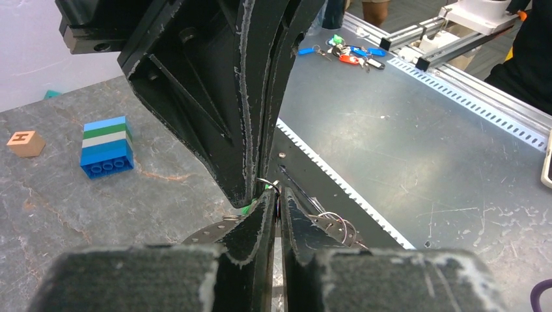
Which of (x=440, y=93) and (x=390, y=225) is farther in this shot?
(x=440, y=93)

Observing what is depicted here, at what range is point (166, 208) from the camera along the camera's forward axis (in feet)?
1.309

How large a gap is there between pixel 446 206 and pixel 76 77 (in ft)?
2.462

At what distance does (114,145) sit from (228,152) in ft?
1.262

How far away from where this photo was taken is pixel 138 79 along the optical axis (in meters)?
0.121

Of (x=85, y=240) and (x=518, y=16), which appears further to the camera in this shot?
(x=518, y=16)

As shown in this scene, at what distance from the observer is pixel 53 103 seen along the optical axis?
1.784 feet

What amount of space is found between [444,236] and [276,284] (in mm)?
384

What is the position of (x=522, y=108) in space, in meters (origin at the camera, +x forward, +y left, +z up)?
(0.570, -0.495, 0.099)

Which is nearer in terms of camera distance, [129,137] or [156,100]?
[156,100]

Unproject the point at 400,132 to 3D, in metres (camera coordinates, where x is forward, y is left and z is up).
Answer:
(0.514, -0.219, 0.045)

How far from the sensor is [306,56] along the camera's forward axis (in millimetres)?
679

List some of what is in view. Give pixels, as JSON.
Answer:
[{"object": "keyring", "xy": [230, 218]}]

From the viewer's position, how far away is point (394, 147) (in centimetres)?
48.9

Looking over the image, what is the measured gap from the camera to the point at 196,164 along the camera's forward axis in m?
0.453

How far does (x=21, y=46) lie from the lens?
516mm

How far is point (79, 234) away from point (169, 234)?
117 millimetres

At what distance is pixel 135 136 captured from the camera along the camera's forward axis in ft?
1.607
